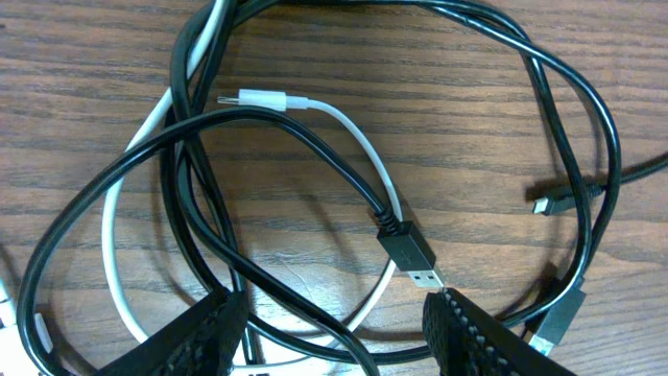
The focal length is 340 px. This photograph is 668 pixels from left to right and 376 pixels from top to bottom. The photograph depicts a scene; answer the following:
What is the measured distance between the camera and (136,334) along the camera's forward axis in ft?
0.399

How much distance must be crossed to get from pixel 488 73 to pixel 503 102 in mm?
14

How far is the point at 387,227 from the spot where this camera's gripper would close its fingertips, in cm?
4.5

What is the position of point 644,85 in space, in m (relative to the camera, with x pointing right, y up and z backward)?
(0.147, 0.049, -0.160)

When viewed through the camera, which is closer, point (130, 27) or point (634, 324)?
point (130, 27)

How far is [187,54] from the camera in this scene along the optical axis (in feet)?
0.359

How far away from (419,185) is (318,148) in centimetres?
4.6

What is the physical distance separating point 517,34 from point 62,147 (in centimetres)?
18.0

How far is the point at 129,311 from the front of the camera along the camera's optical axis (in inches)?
4.78

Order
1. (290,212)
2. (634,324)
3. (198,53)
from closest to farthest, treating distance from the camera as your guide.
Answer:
(198,53)
(290,212)
(634,324)

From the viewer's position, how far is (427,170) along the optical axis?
0.142 meters

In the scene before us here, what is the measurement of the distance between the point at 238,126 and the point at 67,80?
0.058 metres

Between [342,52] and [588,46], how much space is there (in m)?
0.115

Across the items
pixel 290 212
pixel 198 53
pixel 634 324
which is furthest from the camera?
pixel 634 324

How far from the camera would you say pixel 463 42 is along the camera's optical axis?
0.141 m

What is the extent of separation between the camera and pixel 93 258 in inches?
4.71

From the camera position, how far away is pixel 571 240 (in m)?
0.159

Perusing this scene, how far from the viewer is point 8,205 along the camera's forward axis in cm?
11.3

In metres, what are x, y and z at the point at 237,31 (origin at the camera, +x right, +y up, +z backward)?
(-0.036, 0.057, -0.123)

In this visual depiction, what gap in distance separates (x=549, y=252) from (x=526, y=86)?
0.252 ft

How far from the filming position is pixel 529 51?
14.1cm

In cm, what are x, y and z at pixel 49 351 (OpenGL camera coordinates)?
(-10.1, -5.7, -11.8)

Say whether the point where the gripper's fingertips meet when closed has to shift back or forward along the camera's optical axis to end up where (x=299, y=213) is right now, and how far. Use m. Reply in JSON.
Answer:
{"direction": "forward", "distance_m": 0.037}

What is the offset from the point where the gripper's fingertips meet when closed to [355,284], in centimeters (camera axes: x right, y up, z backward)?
(0.9, -0.6, -4.4)

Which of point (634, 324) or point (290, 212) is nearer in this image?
point (290, 212)

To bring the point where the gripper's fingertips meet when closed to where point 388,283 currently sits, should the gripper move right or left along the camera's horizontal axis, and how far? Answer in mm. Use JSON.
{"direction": "right", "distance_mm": 23}

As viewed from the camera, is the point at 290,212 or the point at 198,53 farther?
the point at 290,212
